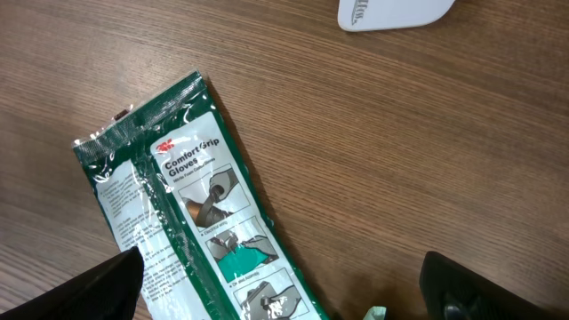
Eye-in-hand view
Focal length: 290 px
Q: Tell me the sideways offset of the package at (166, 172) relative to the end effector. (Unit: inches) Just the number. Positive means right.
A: -3.8
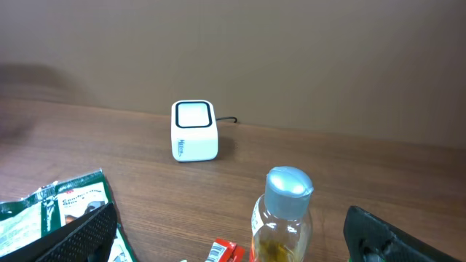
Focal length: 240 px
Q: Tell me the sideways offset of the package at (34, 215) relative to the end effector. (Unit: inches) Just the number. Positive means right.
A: -10.4
